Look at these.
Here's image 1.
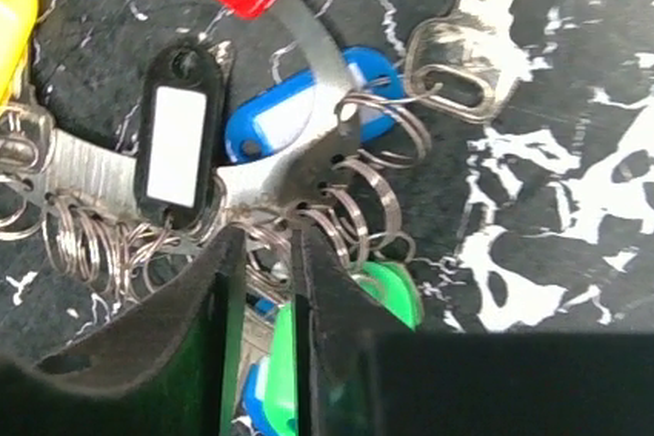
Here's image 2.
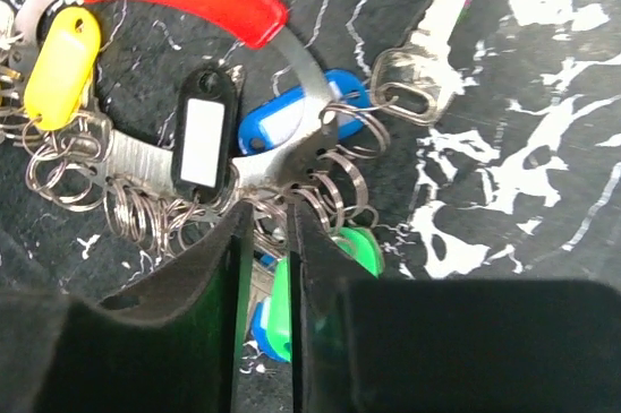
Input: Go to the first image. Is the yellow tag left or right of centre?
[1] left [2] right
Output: [1]
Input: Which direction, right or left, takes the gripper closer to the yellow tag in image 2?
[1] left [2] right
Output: [1]
